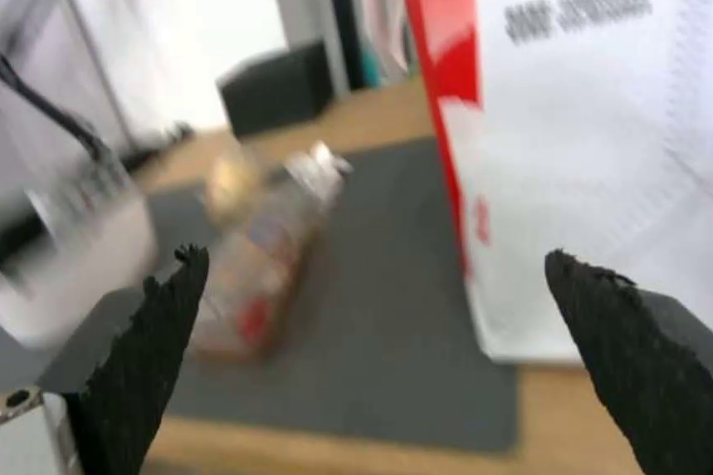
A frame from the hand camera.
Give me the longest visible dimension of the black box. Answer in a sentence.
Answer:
At its longest, the black box measures roughly 0.222 metres.
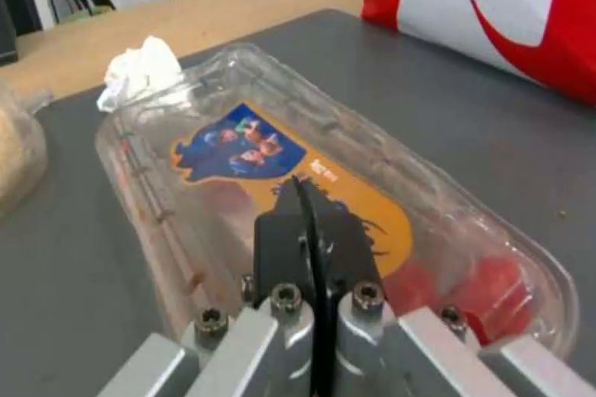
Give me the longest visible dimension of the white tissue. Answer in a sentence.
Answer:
At its longest, the white tissue measures roughly 0.053 metres.
